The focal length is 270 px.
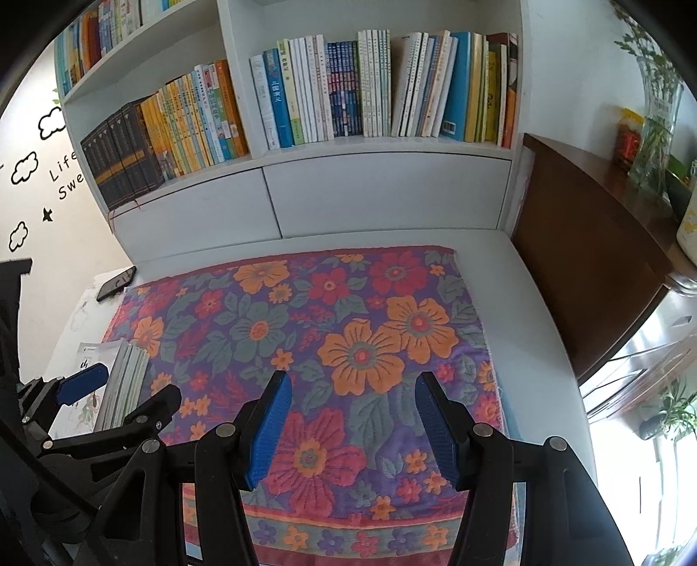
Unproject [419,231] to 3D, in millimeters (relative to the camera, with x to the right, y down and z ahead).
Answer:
(139, -155, 523)

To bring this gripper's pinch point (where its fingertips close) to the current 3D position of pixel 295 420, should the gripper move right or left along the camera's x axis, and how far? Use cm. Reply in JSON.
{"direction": "left", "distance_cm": 6.8}

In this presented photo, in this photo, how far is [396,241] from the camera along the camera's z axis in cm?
50.6

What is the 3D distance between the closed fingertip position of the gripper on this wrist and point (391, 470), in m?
0.188

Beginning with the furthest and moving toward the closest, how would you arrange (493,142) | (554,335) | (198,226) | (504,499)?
(198,226), (493,142), (554,335), (504,499)

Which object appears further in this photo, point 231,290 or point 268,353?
point 231,290

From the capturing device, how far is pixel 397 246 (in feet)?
1.616

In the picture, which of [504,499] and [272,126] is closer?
[504,499]

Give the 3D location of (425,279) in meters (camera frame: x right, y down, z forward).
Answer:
(0.119, -0.045, 0.422)

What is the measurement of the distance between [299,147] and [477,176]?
1.118 feet

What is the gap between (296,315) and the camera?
1.314ft

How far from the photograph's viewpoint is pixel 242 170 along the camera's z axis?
0.434 m

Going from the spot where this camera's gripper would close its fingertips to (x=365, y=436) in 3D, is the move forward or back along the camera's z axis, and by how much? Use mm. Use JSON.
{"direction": "forward", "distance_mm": 150}

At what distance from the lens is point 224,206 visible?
1.608ft

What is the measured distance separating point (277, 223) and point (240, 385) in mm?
349

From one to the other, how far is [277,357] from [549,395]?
383mm

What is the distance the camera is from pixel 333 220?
20.75 inches

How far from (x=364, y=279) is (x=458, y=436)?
0.373m

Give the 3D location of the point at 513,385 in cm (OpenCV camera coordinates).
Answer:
(21.3, 10.2, 29.8)

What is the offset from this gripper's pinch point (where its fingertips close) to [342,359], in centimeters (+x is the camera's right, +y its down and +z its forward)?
(-1.3, 3.1, 21.7)

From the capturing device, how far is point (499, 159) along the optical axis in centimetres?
39.9

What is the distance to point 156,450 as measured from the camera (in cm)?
6.1

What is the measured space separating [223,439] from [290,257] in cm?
46.1

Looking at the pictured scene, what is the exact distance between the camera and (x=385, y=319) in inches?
15.01

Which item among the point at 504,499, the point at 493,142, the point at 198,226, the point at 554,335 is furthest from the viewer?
the point at 198,226

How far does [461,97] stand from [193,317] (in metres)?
0.625

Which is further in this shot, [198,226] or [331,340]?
[198,226]
